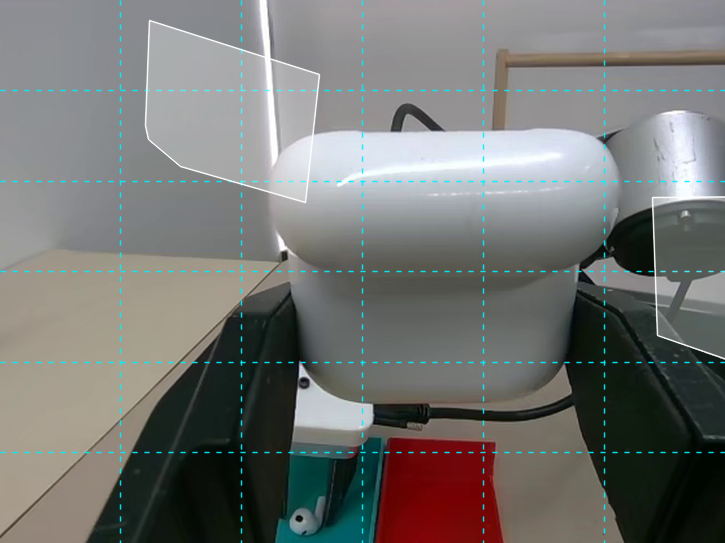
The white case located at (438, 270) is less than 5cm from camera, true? no
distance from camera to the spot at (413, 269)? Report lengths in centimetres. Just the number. 7.8
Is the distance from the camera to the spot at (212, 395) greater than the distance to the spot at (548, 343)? no
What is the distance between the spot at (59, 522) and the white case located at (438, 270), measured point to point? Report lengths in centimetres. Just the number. 35.0
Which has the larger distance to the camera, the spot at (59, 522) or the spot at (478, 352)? spot at (59, 522)
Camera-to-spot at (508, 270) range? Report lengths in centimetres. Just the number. 7.7
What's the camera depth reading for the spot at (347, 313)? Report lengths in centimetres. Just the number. 8.8
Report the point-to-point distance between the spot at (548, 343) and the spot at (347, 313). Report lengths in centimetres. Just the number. 3.6
